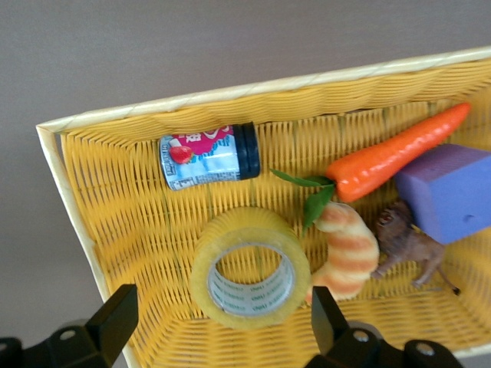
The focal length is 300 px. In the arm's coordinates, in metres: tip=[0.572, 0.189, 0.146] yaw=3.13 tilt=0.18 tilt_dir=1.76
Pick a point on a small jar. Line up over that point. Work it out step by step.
Small jar: at (209, 156)
Where the gripper would land: (229, 202)
Error right in the image ≈ -0.015 m
Error up in the image ≈ 0.059 m
Image right, in the arm's axes = (cos(yaw), sin(yaw)) = (cos(3.13), sin(3.13)) = (-1.000, 0.012)
Image up, in the arm's axes = (-sin(yaw), cos(yaw)) = (-0.012, -1.000)
Move = error right * image right + error up * image up = -0.015 * (-1.000, 0.012) + 0.059 * (-0.012, -1.000) = (0.014, -0.059) m
New position = tip + move = (0.572, 0.189) + (0.014, -0.059) = (0.586, 0.130) m
Distance to move = sqrt(0.014^2 + (-0.059)^2) = 0.061 m
Lined up before moving (within 0.02 m)? 0.061 >= 0.02, so no
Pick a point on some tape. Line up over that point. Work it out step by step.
Tape: at (250, 224)
Where the gripper would land: (229, 202)
Error right in the image ≈ 0.018 m
Error up in the image ≈ -0.006 m
Image right, in the arm's axes = (cos(yaw), sin(yaw)) = (cos(3.13), sin(3.13)) = (-1.000, 0.012)
Image up, in the arm's axes = (-sin(yaw), cos(yaw)) = (-0.012, -1.000)
Move = error right * image right + error up * image up = 0.018 * (-1.000, 0.012) + (-0.006) * (-0.012, -1.000) = (-0.018, 0.006) m
New position = tip + move = (0.572, 0.189) + (-0.018, 0.006) = (0.554, 0.195) m
Distance to move = sqrt((-0.018)^2 + 0.006^2) = 0.019 m
Lined up before moving (within 0.02 m)? 0.019 < 0.02, so yes
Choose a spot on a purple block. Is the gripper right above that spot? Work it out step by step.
Purple block: at (453, 192)
Where the gripper would land: (229, 202)
Error right in the image ≈ 0.186 m
Error up in the image ≈ 0.025 m
Image right, in the arm's axes = (cos(yaw), sin(yaw)) = (cos(3.13), sin(3.13)) = (-1.000, 0.012)
Image up, in the arm's axes = (-sin(yaw), cos(yaw)) = (-0.012, -1.000)
Move = error right * image right + error up * image up = 0.186 * (-1.000, 0.012) + 0.025 * (-0.012, -1.000) = (-0.186, -0.023) m
New position = tip + move = (0.572, 0.189) + (-0.186, -0.023) = (0.386, 0.166) m
Distance to move = sqrt((-0.186)^2 + (-0.023)^2) = 0.187 m
Lined up (within 0.02 m)? 0.187 >= 0.02, so no
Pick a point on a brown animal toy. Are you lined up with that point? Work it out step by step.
Brown animal toy: at (407, 241)
Where the gripper would land: (229, 202)
Error right in the image ≈ 0.172 m
Error up in the image ≈ -0.035 m
Image right, in the arm's axes = (cos(yaw), sin(yaw)) = (cos(3.13), sin(3.13)) = (-1.000, 0.012)
Image up, in the arm's axes = (-sin(yaw), cos(yaw)) = (-0.012, -1.000)
Move = error right * image right + error up * image up = 0.172 * (-1.000, 0.012) + (-0.035) * (-0.012, -1.000) = (-0.172, 0.037) m
New position = tip + move = (0.572, 0.189) + (-0.172, 0.037) = (0.400, 0.226) m
Distance to move = sqrt((-0.172)^2 + 0.037^2) = 0.176 m
Lined up (within 0.02 m)? 0.176 >= 0.02, so no
